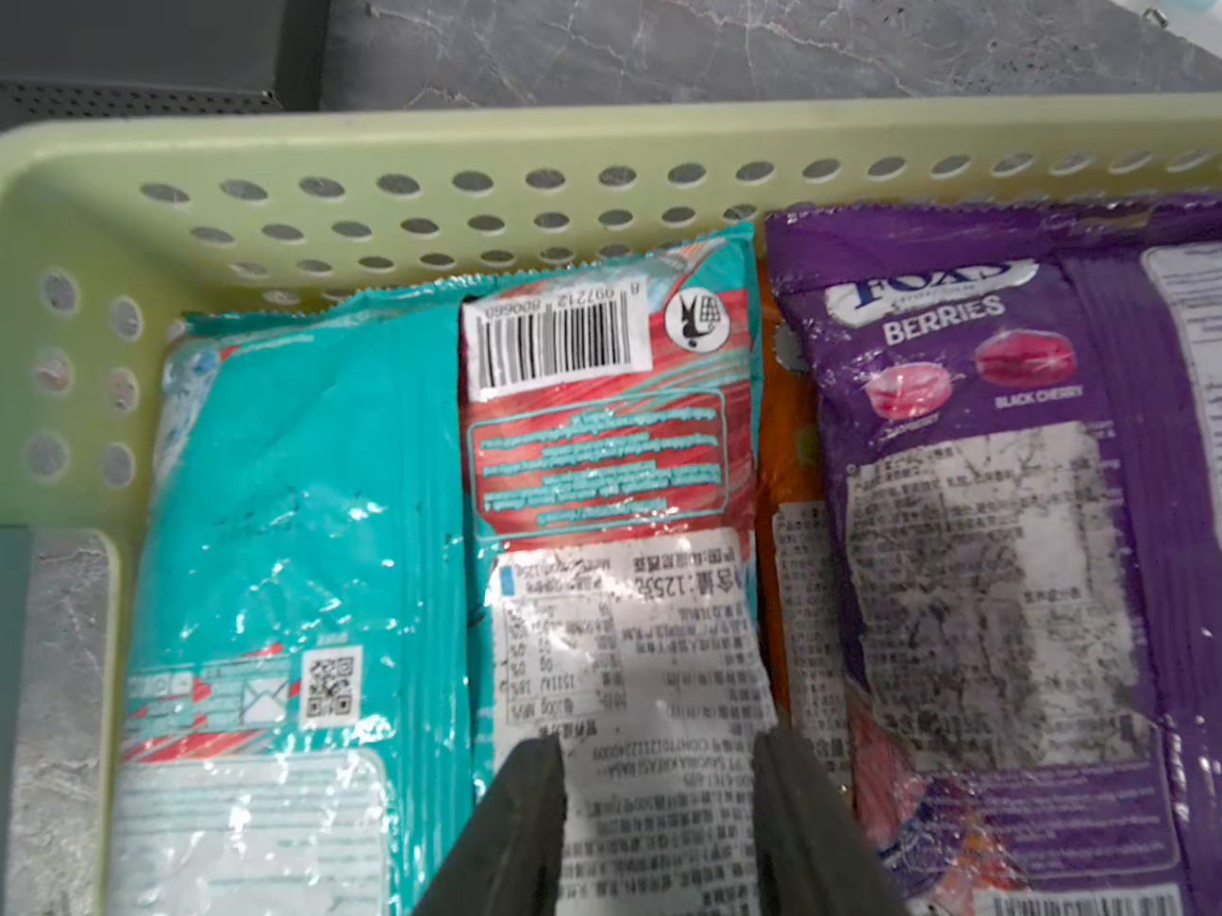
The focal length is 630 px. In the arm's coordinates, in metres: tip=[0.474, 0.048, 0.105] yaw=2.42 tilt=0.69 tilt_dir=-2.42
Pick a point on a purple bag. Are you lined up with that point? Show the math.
Purple bag: pixel (1139, 466)
Spot straight below the gripper: (652, 759)
Gap right in the image ≈ 0.094 m
Gap up in the image ≈ 0.049 m
Image right, in the arm's axes = (cos(yaw), sin(yaw)) = (cos(2.42), sin(2.42)) = (-0.751, 0.661)
Image up, in the arm's axes = (-sin(yaw), cos(yaw)) = (-0.661, -0.751)
Move = gap right · image right + gap up · image up = 0.094 · (-0.751, 0.661) + 0.049 · (-0.661, -0.751) = (-0.103, 0.025) m
New position = tip + move = (0.474, 0.048) + (-0.103, 0.025) = (0.371, 0.073) m
Distance to move = √((-0.103)² + 0.025²) = 0.106 m
Lined up (within 0.02 m)? 0.106 ≥ 0.02, so no
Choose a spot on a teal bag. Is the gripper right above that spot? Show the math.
Teal bag: pixel (293, 484)
Spot straight below the gripper: (652, 759)
Gap right in the image ≈ -0.068 m
Gap up in the image ≈ 0.044 m
Image right, in the arm's axes = (cos(yaw), sin(yaw)) = (cos(2.42), sin(2.42)) = (-0.751, 0.661)
Image up, in the arm's axes = (-sin(yaw), cos(yaw)) = (-0.661, -0.751)
Move = gap right · image right + gap up · image up = -0.068 · (-0.751, 0.661) + 0.044 · (-0.661, -0.751) = (0.022, -0.078) m
New position = tip + move = (0.474, 0.048) + (0.022, -0.078) = (0.496, -0.030) m
Distance to move = √(0.022² + (-0.078)²) = 0.081 m
Lined up (within 0.02 m)? 0.081 ≥ 0.02, so no
